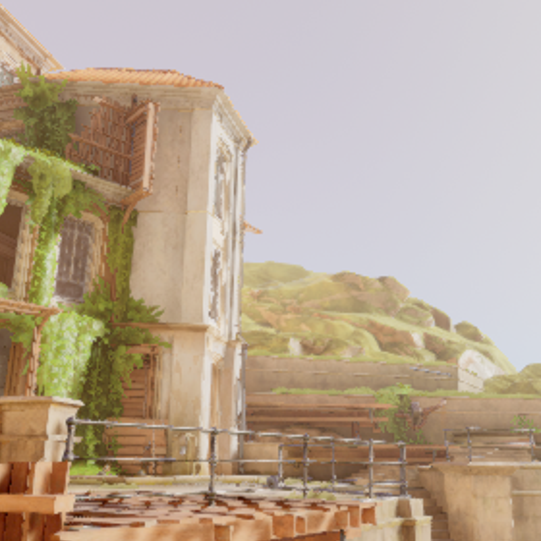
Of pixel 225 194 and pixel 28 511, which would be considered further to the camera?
pixel 225 194

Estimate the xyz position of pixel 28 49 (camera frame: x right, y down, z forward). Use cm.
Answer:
(-989, -901, 2563)

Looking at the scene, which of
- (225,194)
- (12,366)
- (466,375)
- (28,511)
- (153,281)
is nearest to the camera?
(28,511)

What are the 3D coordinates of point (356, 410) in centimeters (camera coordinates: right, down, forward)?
(332, 541, 2361)

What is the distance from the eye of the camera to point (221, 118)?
22.7 metres

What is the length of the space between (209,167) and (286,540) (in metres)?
15.6

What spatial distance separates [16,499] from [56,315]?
13.3 metres

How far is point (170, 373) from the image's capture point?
18899mm

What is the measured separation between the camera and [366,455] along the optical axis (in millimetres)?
20641

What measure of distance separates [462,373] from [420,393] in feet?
13.7

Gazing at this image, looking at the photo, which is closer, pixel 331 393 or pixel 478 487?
pixel 478 487

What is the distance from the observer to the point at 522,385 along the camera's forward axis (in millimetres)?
29463

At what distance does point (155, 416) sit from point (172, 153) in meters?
8.86

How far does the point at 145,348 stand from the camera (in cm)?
1911

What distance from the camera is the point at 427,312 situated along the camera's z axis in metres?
39.0

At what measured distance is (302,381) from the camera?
24912 mm

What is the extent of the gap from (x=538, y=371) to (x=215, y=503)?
1168 inches

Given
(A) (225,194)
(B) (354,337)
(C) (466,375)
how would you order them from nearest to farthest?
(A) (225,194)
(C) (466,375)
(B) (354,337)

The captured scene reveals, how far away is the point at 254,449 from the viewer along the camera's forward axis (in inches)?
827

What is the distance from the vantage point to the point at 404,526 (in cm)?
1063

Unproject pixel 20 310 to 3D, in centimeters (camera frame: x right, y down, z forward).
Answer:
(-690, 112, 1718)

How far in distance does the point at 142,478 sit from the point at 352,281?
25577 mm

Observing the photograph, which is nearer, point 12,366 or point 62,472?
point 62,472
